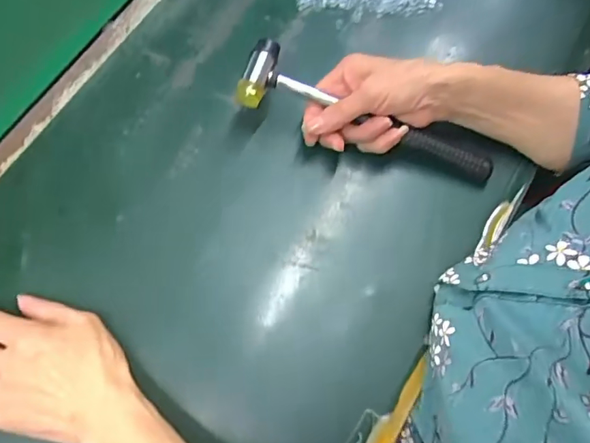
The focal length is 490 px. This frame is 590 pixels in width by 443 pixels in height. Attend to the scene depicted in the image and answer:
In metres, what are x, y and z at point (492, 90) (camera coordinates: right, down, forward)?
(0.168, -0.112, 0.419)

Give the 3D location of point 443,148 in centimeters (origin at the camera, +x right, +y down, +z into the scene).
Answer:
(13.5, -6.6, 44.4)

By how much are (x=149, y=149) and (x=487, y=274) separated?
307mm

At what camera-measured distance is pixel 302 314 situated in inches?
18.18

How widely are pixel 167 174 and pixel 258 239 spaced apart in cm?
10.2

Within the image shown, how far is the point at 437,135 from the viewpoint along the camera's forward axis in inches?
17.49

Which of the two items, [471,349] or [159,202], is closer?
[471,349]

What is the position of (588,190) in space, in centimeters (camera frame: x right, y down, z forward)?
(20.4, -2.2, 34.1)

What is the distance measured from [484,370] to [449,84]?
23.0 centimetres

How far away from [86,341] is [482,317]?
28.7 cm

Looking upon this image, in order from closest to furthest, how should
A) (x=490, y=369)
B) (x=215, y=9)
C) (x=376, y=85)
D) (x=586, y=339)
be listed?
(x=586, y=339)
(x=490, y=369)
(x=376, y=85)
(x=215, y=9)

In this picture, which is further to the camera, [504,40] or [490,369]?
[504,40]

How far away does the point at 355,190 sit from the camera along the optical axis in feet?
1.509

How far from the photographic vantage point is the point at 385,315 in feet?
1.509

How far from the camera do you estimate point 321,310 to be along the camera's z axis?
0.462m

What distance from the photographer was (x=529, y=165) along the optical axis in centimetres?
44.8

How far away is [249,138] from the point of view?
0.462 m

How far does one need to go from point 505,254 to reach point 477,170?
111 millimetres

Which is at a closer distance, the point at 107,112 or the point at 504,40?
the point at 107,112

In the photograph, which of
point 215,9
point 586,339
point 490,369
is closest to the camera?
point 586,339

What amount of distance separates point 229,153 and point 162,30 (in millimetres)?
153

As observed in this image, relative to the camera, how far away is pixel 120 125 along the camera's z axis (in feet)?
1.508

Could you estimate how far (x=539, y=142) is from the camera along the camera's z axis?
17.42 inches
